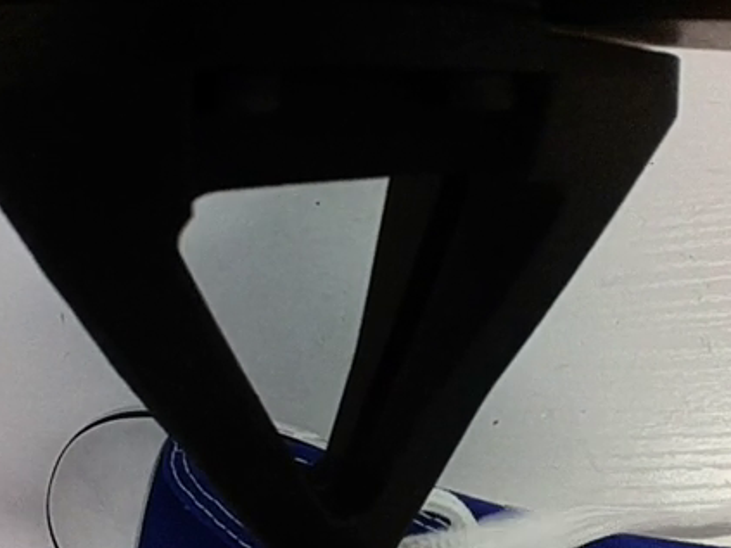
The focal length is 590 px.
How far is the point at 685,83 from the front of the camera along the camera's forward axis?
0.199 m

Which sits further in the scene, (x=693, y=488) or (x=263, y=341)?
(x=263, y=341)

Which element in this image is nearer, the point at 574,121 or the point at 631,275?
the point at 574,121

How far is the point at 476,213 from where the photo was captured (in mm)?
68

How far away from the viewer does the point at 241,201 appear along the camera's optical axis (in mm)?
245

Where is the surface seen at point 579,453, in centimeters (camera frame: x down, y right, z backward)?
(5.2, 6.2, -15.8)

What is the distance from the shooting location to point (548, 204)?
0.060m

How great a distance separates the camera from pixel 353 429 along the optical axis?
0.081 m

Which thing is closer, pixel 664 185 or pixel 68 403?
pixel 664 185

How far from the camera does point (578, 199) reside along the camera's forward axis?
58 millimetres

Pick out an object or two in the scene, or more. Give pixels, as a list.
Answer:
- white lace (600, 529)

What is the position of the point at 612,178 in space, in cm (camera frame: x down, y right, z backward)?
(-1.0, 2.5, -5.6)

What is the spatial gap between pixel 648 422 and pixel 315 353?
4.39 inches

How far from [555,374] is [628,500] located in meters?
0.044

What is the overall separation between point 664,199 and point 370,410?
0.152 m

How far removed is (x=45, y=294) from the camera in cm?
26.5

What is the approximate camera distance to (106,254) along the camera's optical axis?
0.038 meters

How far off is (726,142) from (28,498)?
0.316 meters
